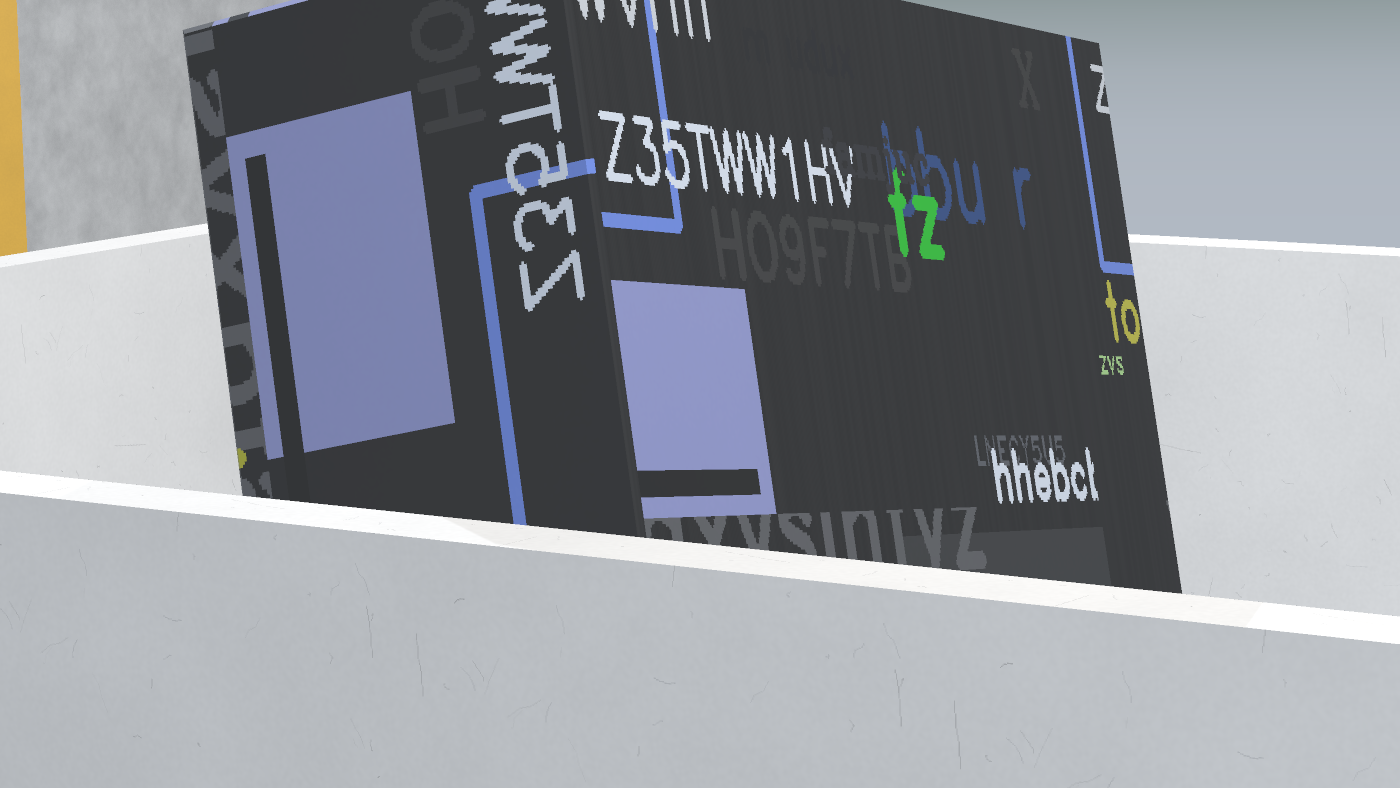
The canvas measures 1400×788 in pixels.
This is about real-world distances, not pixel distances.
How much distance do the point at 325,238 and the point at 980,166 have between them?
12.2 centimetres

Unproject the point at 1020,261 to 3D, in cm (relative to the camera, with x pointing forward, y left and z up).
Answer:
(58.5, -4.9, 2.0)

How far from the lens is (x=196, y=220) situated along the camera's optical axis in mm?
4998

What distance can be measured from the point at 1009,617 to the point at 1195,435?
0.310 metres

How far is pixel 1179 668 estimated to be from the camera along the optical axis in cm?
37.2

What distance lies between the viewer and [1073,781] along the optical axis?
0.380 meters

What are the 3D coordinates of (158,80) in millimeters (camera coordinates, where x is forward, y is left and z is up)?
(4899, 701, 406)

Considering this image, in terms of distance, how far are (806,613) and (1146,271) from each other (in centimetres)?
30.4

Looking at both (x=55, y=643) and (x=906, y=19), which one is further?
(x=906, y=19)

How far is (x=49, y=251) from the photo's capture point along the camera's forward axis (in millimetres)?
698

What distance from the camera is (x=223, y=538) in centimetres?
43.4

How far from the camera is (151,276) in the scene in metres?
0.710

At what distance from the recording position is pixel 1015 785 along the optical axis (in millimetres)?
383

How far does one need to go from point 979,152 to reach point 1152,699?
0.707ft

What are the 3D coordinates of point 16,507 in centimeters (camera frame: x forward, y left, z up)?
(45.0, 8.1, -1.3)

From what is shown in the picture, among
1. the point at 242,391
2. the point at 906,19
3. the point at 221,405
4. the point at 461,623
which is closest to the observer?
the point at 461,623

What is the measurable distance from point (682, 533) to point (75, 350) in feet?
0.784

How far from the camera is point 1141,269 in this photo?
0.686m

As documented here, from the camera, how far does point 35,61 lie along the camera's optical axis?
4.653 m

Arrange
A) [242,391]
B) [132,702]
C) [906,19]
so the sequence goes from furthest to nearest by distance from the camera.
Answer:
[906,19] → [242,391] → [132,702]

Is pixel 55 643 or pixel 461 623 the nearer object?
pixel 461 623

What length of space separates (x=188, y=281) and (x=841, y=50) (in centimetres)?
21.2
